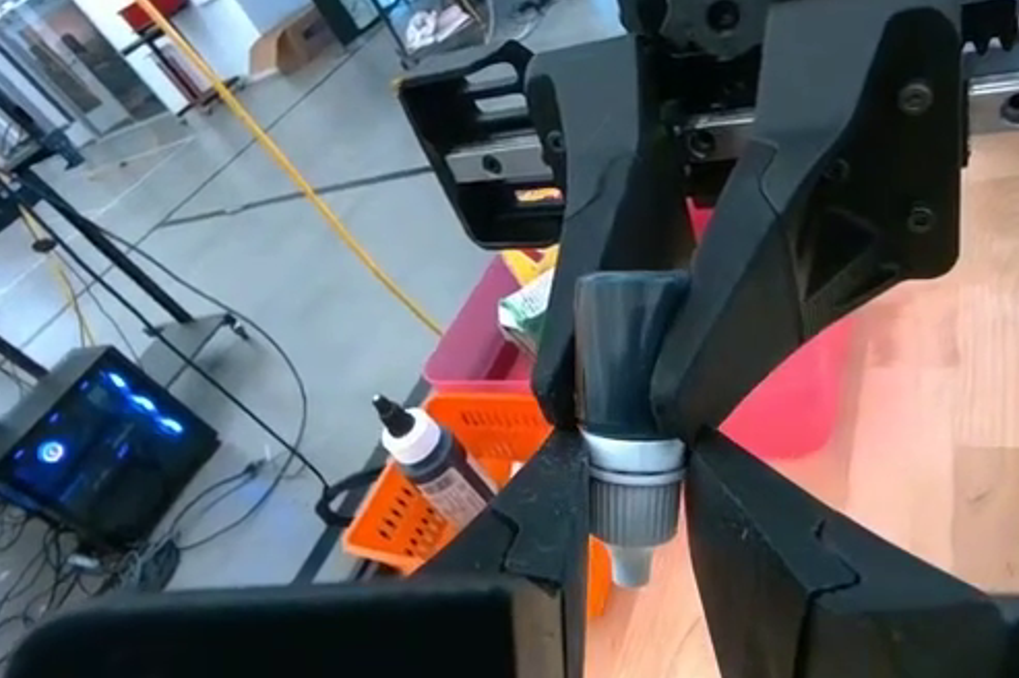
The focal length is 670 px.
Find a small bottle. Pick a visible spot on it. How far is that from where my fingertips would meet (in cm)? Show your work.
Where the fingertips would meet: pixel (638, 450), depth ≈ 11.0 cm
Small bottle: pixel (449, 478), depth ≈ 36.3 cm
Ahead = object depth − fingertip depth = 36.3 − 11.0 = 25.3 cm
Right of the fingertips ≈ -7.9 cm
Down from the fingertips ≈ 6.0 cm
Distance = √(ahead² + right² + down²) = √(25.3² + (-7.9)² + 6.0²) = 27.2 cm
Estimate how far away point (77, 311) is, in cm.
295.8
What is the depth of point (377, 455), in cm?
185.9
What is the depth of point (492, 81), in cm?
17.8
